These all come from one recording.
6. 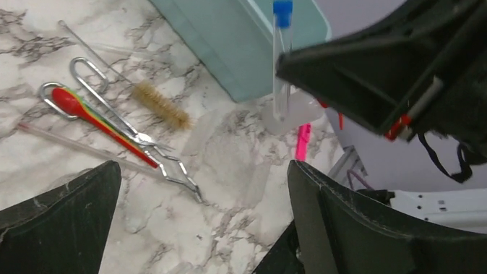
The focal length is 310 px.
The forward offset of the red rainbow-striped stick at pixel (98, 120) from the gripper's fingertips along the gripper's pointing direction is 15.1 cm.
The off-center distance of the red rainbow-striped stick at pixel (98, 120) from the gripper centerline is 12.8 cm left.
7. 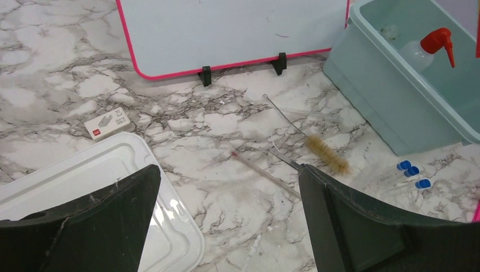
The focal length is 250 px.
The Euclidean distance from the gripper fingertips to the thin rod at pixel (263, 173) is 25.1 cm.
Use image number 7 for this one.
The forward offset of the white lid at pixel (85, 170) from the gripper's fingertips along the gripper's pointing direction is 9.9 cm.
